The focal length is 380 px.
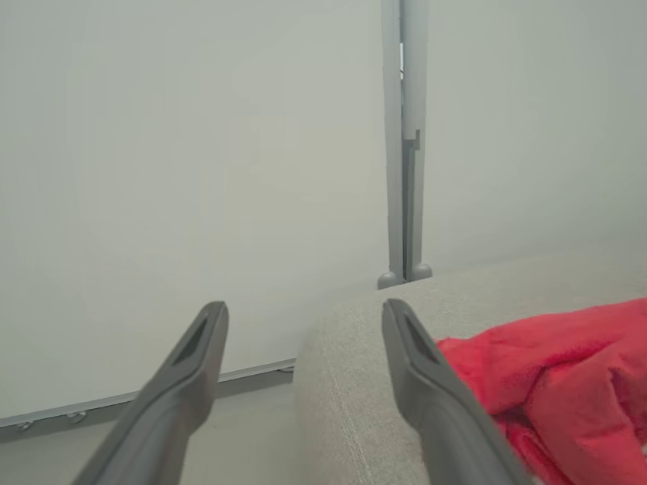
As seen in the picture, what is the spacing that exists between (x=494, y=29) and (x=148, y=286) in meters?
0.747

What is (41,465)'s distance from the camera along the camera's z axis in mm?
681

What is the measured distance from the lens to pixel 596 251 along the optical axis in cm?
50.1

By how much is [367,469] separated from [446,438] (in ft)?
0.786

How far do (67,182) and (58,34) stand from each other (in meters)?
0.211

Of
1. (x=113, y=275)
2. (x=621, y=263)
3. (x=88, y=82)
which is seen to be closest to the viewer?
(x=621, y=263)

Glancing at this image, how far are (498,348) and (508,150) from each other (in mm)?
630

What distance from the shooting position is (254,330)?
2.515 ft

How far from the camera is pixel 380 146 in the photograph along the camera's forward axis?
70.7 cm

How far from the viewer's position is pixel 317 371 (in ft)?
1.317

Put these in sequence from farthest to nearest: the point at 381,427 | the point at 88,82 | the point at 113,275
1. the point at 113,275
2. the point at 88,82
3. the point at 381,427

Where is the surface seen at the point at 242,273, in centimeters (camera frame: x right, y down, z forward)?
(-15.5, 6.0, 72.1)

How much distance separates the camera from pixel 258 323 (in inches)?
30.09

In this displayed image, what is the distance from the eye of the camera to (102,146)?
0.593m

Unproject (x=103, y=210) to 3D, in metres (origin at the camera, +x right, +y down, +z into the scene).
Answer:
(-0.368, -0.053, 0.623)

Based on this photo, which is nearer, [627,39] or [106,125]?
[106,125]

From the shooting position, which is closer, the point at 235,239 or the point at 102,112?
the point at 102,112

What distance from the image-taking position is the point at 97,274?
0.653 meters

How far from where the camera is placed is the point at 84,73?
0.557 metres

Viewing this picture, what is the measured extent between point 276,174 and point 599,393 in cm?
57.7

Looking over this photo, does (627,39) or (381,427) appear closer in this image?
(381,427)

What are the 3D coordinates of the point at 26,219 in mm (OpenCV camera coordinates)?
(-486, -39, 596)

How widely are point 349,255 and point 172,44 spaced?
463mm
